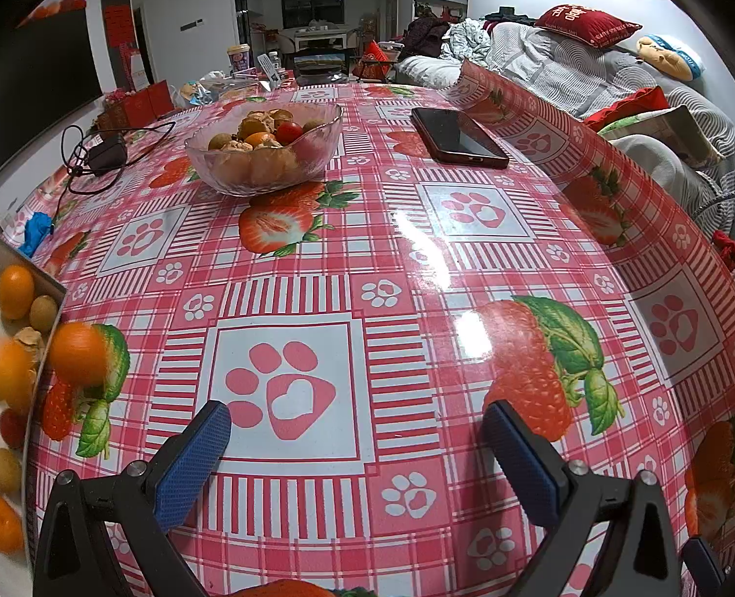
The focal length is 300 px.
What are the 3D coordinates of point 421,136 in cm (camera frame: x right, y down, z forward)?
(5.9, -17.5, 28.7)

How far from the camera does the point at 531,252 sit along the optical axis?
172mm

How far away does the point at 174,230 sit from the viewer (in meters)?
0.182

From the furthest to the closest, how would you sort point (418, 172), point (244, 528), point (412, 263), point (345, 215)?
point (418, 172) → point (345, 215) → point (412, 263) → point (244, 528)

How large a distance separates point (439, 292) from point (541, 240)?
9.8 centimetres

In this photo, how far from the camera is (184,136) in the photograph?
0.328 metres

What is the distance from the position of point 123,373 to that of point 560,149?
1.325 feet

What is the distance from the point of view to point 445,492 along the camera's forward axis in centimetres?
9.0

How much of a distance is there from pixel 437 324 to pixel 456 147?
0.200 meters

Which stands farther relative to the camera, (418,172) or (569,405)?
(418,172)

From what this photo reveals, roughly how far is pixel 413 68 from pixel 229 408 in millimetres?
2333

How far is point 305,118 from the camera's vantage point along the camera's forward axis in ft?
0.738

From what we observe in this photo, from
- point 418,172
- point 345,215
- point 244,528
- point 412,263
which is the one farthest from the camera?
point 418,172

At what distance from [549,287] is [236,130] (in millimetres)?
272

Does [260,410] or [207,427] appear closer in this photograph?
[207,427]

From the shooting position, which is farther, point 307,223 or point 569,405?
point 307,223

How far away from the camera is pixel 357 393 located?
4.52 inches

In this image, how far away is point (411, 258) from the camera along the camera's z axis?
6.45 inches

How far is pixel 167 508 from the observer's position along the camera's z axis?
2.01 inches

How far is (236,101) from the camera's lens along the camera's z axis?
423mm

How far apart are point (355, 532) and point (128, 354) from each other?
139mm

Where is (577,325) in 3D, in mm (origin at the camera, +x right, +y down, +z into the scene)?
(117, 13, 137)

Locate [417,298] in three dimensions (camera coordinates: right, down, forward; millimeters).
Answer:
(25, 0, 146)
